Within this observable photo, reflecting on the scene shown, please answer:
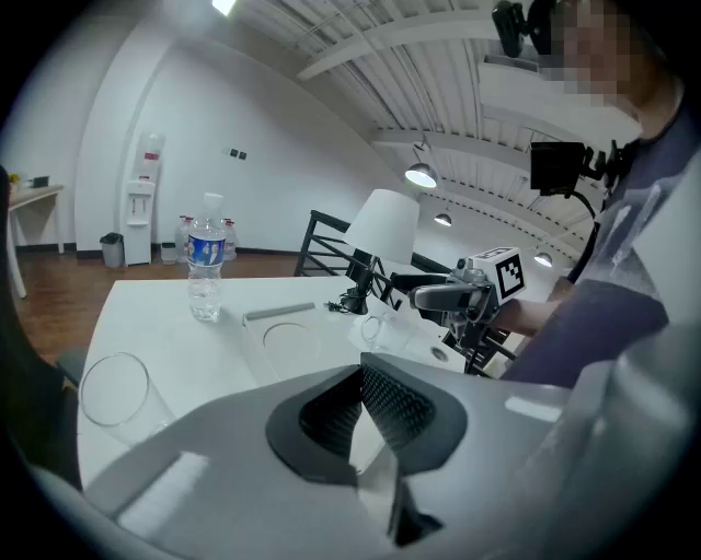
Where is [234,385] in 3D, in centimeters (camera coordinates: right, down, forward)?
(-17.1, 15.5, 18.0)

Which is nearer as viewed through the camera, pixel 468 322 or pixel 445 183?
pixel 468 322

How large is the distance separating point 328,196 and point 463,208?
3520 mm

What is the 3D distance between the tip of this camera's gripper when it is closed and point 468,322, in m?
0.19

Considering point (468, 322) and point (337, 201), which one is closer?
point (468, 322)

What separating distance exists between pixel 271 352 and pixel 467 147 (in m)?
2.88

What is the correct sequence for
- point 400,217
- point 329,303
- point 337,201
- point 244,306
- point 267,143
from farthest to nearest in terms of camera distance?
point 337,201 > point 267,143 > point 329,303 > point 400,217 > point 244,306

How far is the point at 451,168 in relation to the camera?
2.56m

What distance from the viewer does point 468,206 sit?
359.9 centimetres

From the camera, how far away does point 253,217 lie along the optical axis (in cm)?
199.0

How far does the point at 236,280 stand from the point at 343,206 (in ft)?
9.18

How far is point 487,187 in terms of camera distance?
2468 mm

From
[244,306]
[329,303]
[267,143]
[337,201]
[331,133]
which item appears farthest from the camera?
[337,201]

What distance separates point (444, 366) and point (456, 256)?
427.3 cm

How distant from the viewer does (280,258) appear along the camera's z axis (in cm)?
245.1

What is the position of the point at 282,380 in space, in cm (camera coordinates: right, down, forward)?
(-8.1, 11.6, 15.9)

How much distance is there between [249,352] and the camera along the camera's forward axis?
0.21 m

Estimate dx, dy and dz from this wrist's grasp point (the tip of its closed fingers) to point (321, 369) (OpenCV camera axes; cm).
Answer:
(-5.2, 6.7, 8.7)

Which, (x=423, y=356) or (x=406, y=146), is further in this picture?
(x=406, y=146)

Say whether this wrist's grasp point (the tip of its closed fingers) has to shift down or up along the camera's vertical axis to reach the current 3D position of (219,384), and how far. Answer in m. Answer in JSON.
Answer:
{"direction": "down", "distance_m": 0.098}

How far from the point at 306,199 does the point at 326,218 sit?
1.39m

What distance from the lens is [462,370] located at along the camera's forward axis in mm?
412

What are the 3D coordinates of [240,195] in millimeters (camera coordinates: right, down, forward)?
(-1463, -1045, 1744)

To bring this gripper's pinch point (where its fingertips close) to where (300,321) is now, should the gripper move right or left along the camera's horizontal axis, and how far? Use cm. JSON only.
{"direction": "left", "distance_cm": 10.0}

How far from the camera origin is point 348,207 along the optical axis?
2.97 m

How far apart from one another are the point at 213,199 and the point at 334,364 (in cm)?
30.5

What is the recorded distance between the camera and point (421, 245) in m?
4.33
